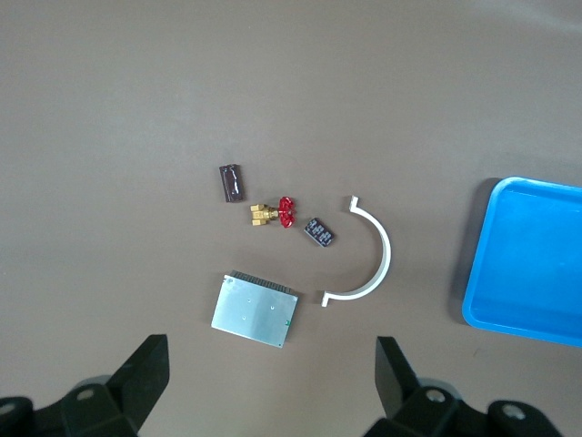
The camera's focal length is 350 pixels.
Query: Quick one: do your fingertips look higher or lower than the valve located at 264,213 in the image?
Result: lower
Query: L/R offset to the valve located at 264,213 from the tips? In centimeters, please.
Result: left by 4.1cm
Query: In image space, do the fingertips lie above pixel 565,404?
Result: yes
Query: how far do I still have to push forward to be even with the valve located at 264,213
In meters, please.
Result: about 0.437m
